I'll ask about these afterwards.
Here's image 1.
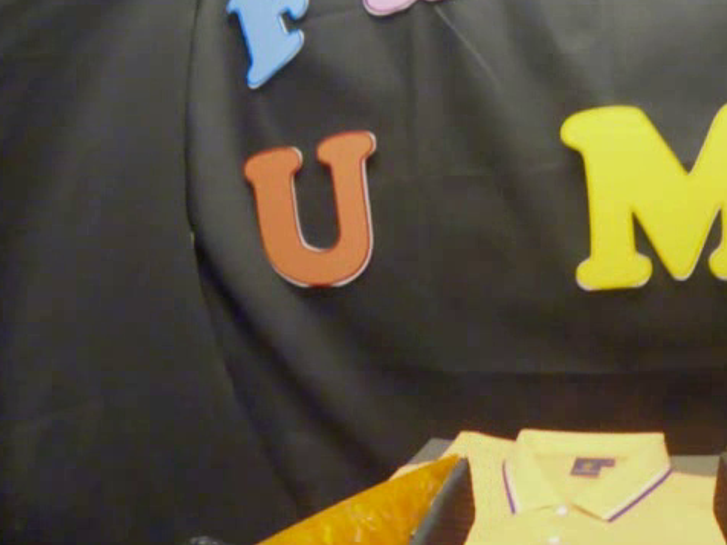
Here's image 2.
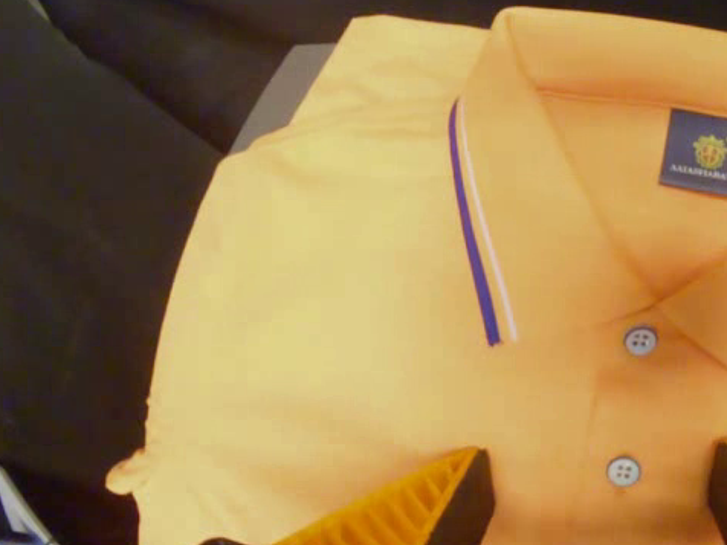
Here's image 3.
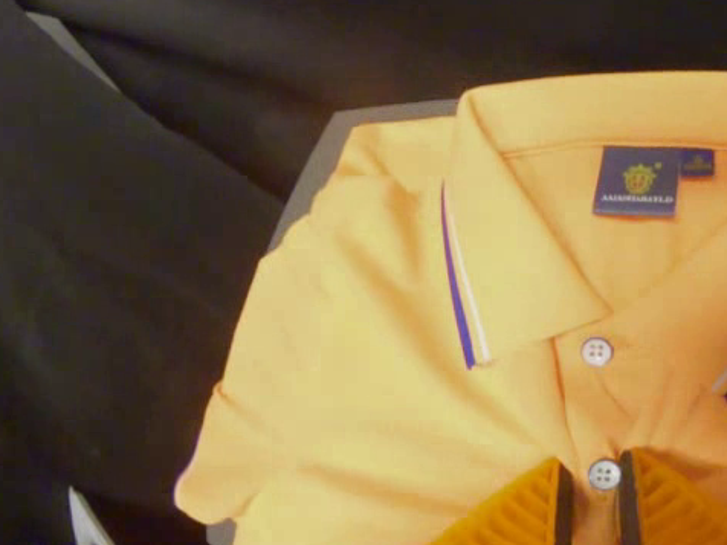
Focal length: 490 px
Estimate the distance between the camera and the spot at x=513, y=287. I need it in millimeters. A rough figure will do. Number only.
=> 150
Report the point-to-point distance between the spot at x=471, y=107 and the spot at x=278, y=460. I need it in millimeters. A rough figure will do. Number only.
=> 180
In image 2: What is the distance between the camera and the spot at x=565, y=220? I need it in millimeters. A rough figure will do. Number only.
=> 129
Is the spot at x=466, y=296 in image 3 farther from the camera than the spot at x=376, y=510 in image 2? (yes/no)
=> yes
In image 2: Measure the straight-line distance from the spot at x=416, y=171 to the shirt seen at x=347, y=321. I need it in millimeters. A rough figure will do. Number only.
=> 60
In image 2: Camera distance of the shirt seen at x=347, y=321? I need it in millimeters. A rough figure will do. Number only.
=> 159
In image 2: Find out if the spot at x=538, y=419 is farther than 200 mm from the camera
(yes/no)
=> no
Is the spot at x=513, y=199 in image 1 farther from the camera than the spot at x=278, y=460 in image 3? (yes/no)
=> yes
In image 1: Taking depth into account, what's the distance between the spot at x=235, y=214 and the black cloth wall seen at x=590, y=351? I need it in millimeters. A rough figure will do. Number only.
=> 784
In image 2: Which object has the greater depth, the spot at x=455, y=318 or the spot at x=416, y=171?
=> spot at x=416, y=171
